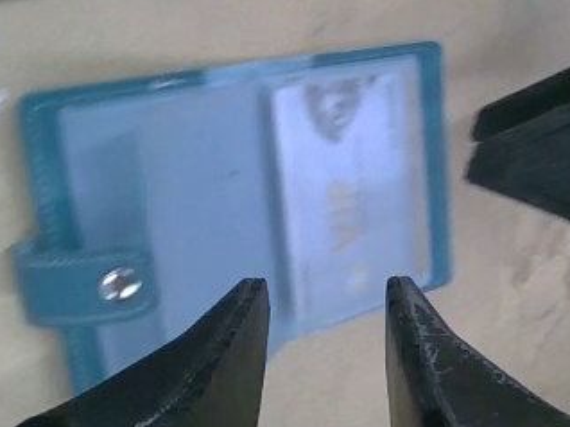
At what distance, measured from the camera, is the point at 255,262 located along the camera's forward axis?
9.57 inches

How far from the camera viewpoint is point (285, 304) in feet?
0.83

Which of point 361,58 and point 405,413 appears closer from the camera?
point 405,413

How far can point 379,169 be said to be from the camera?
26.0 centimetres

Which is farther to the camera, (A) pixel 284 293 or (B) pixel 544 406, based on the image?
(A) pixel 284 293

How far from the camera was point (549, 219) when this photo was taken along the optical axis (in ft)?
1.09

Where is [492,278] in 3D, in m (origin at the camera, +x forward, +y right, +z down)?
(0.319, 0.097, 0.031)

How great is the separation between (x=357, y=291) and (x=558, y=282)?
0.14m

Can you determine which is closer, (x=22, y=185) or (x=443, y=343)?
(x=443, y=343)

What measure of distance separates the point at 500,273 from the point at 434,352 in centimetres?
23.8

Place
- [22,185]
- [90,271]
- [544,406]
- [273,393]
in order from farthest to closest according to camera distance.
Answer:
[273,393] > [22,185] > [90,271] > [544,406]

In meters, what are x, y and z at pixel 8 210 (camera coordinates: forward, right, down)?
(0.212, -0.080, -0.001)

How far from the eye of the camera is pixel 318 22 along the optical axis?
0.814 feet

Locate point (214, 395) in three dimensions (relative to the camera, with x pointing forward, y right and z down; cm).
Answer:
(9.1, -0.9, 2.3)

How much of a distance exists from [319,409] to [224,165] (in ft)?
0.37

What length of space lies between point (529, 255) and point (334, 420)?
12.4 cm

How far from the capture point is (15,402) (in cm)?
22.5

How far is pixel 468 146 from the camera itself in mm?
296

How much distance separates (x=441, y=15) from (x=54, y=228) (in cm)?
16.7

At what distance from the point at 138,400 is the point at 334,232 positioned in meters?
0.17

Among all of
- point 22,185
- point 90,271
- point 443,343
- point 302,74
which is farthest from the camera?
point 302,74

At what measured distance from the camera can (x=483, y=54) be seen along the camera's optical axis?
0.29m

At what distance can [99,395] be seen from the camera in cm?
8.8
